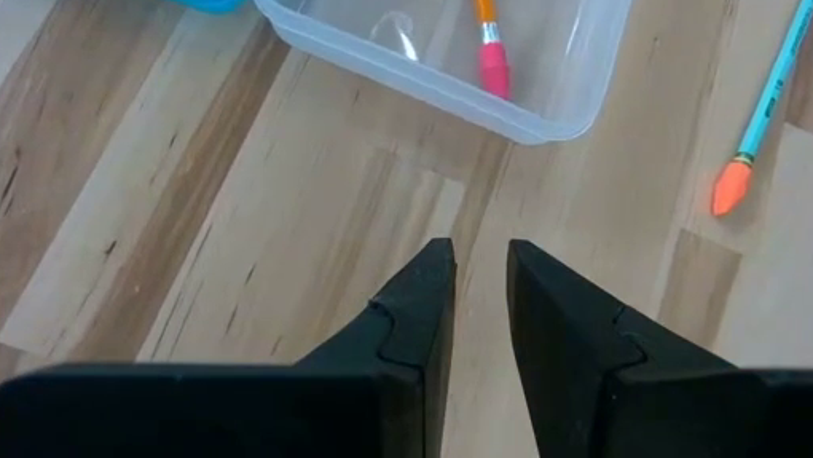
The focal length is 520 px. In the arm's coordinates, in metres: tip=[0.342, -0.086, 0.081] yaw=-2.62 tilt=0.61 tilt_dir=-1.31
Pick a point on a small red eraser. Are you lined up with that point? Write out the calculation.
Small red eraser: pixel (493, 50)
Going straight down, the gripper lands at: (426, 282)
Offset right in the picture ≈ 0.027 m
Offset up in the picture ≈ 0.094 m
Picture right, in the arm's axes = (cos(yaw), sin(yaw)) = (cos(-2.62), sin(-2.62)) = (-0.867, -0.498)
Picture up, in the arm's axes = (-sin(yaw), cos(yaw)) = (0.498, -0.867)
Move = offset right * picture right + offset up * picture up = 0.027 * (-0.867, -0.498) + 0.094 * (0.498, -0.867) = (0.023, -0.095) m
New position = tip + move = (0.342, -0.086) + (0.023, -0.095) = (0.365, -0.181) m
Distance to move = sqrt(0.023^2 + (-0.095)^2) = 0.098 m
Lined up (within 0.02 m)? 0.098 >= 0.02, so no
